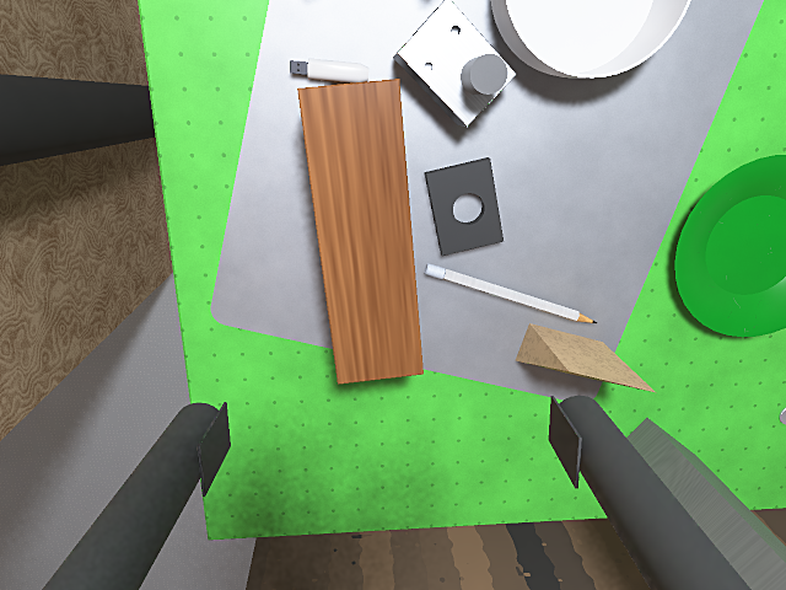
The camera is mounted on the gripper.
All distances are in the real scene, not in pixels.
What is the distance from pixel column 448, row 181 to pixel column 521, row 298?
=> 4.3 inches.
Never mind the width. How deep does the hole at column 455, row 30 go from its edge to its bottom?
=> 0.3 inches.
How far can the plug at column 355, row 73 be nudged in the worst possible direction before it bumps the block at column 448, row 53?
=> 0.7 inches.
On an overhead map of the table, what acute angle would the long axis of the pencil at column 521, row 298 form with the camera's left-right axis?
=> 19°.
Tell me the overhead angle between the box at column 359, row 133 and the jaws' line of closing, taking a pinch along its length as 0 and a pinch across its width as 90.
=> 86°.
